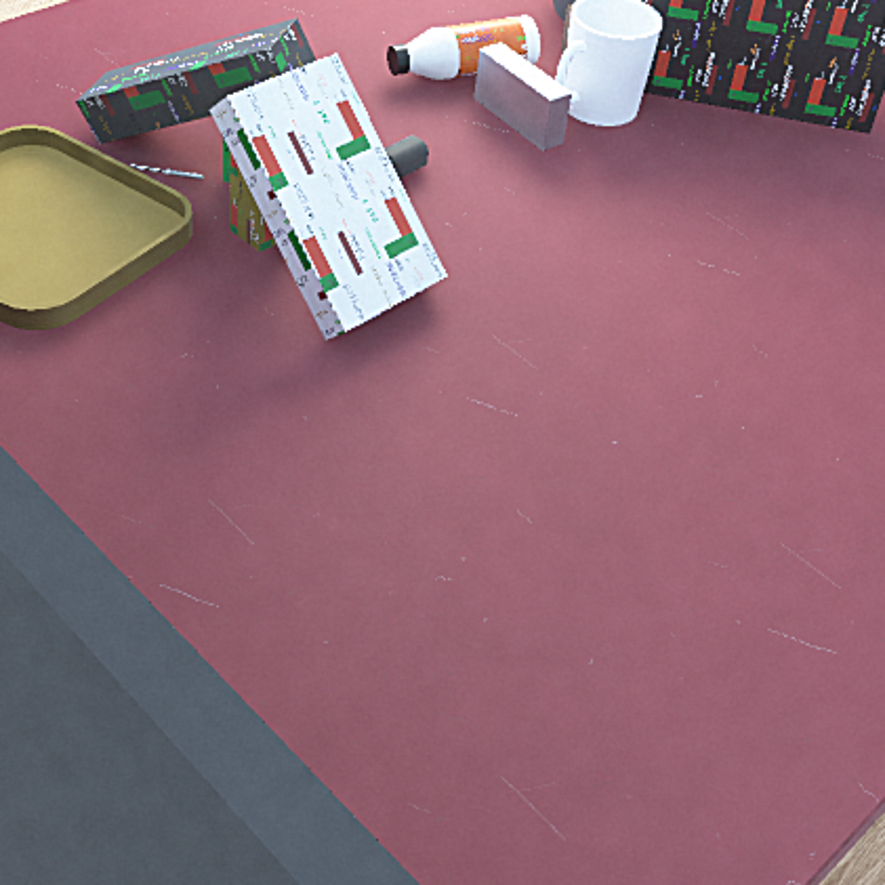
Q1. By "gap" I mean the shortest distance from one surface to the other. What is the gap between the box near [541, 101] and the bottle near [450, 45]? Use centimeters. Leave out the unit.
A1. 2

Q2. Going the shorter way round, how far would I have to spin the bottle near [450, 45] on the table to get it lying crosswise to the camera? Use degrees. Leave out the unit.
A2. 24

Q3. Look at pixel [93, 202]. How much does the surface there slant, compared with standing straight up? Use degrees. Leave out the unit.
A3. 90

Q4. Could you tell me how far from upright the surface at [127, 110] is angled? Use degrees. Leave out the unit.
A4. 0

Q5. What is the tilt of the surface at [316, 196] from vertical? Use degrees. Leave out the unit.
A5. 46

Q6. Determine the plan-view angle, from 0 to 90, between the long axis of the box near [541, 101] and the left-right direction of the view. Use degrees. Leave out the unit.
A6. 53

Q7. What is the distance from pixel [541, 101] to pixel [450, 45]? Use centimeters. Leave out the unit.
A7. 13

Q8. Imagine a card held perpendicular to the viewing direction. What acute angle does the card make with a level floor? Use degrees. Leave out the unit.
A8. 45

